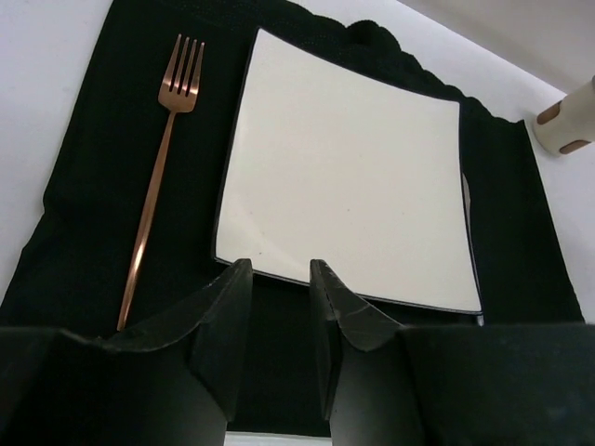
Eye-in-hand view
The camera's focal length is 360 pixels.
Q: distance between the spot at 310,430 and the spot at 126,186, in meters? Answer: Approx. 0.188 m.
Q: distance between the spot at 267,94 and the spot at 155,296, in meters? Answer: Approx. 0.174 m.
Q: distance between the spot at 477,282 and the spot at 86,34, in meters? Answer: Approx. 0.351 m.
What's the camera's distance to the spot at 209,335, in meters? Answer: Approx. 0.087 m.
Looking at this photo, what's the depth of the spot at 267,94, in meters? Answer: Approx. 0.285 m.
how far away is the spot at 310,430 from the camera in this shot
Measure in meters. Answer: Approx. 0.220 m.
